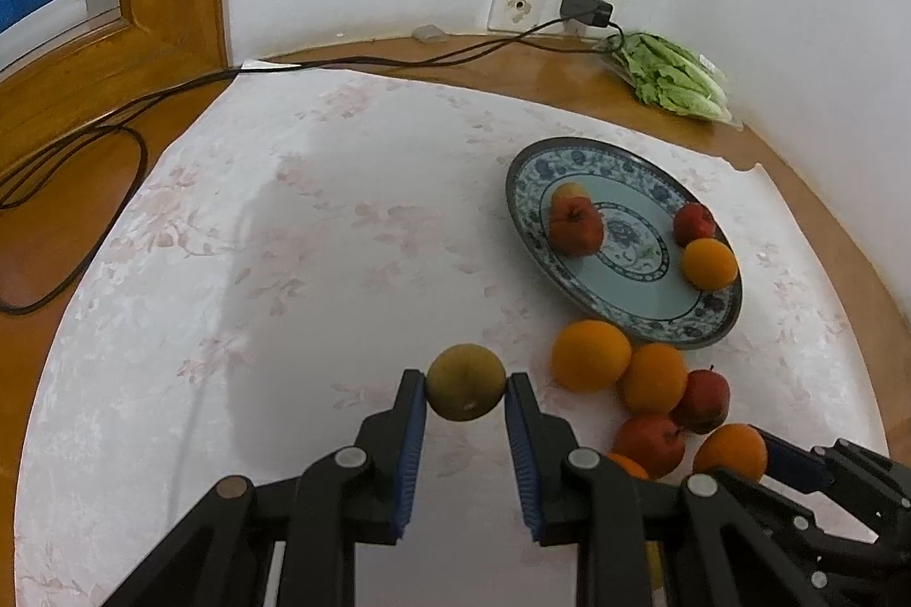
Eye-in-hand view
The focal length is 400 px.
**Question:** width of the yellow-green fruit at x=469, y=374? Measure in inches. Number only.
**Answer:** 0.9

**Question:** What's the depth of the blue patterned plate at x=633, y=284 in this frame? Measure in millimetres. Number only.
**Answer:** 216

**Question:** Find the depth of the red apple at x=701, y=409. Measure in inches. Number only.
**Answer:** 6.0

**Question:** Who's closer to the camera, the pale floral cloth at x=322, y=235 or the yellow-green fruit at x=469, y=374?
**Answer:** yellow-green fruit

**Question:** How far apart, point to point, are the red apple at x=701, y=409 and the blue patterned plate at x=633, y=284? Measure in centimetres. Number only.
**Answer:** 8.7

